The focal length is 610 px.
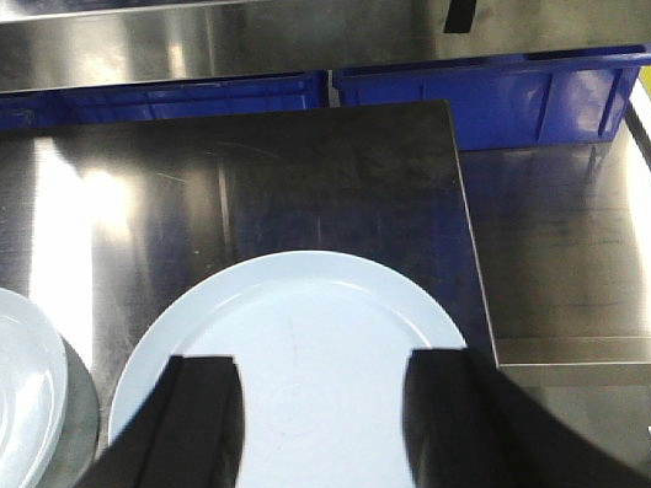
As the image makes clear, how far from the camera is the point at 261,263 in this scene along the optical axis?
36.3cm

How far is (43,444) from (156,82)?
295 mm

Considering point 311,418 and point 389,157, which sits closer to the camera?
point 311,418

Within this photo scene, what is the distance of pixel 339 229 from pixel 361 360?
3.98 inches

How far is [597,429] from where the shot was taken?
1.103 meters

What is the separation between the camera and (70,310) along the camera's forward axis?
381mm

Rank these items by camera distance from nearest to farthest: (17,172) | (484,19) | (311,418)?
(311,418) → (484,19) → (17,172)

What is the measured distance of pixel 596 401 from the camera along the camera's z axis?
1.131 m

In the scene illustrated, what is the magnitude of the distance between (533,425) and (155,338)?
0.281 meters

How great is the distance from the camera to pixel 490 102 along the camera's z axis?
0.976 meters

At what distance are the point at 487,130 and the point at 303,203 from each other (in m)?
0.686

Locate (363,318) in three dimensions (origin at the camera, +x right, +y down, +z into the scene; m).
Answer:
(0.022, 0.043, 0.348)

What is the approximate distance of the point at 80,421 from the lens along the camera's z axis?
33.0cm

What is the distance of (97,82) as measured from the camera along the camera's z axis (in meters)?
0.455

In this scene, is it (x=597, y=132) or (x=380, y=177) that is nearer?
(x=380, y=177)

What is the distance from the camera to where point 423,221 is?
40.0 centimetres

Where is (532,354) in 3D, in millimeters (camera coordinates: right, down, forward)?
(262, 140, 788)

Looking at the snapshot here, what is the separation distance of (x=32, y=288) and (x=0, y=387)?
0.234ft

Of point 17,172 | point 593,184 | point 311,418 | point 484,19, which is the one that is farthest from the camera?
point 593,184

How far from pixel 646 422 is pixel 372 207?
91.4cm

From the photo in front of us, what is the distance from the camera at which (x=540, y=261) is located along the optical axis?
892mm

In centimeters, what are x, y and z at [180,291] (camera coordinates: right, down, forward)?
(-9.0, 3.0, 38.1)

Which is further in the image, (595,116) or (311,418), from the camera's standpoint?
(595,116)
